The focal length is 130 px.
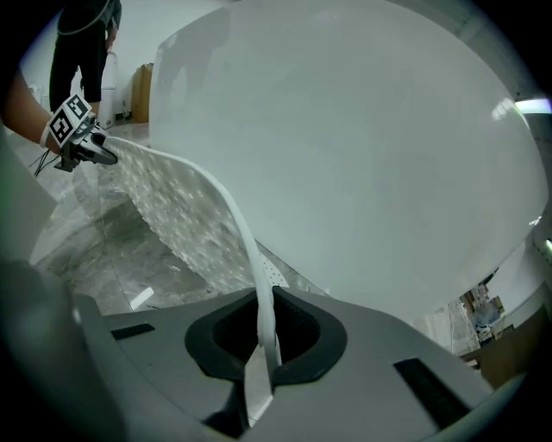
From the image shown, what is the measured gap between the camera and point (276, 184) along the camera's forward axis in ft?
0.825

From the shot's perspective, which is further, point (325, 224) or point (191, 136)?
point (191, 136)

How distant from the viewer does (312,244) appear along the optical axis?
0.879 ft

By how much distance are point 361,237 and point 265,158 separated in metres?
0.230

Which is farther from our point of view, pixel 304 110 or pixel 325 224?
pixel 325 224

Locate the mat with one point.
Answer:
(173, 208)

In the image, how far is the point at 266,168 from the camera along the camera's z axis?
249 mm

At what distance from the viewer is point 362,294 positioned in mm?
246

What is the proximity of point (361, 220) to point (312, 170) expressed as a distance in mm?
115

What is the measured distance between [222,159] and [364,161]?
313mm

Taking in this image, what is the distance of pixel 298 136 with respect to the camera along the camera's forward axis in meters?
0.186

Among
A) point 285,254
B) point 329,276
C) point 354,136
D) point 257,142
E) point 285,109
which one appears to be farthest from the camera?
point 285,254

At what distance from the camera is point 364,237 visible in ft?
0.650

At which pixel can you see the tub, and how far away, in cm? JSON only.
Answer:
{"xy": [361, 148], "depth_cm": 14.5}

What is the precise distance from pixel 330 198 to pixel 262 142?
0.531 feet

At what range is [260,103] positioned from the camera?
188 millimetres

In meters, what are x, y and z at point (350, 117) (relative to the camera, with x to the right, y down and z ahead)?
(0.103, -0.140, 0.133)

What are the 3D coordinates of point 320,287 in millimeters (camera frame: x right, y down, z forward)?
(121, 173, 312)

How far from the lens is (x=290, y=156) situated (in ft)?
0.690
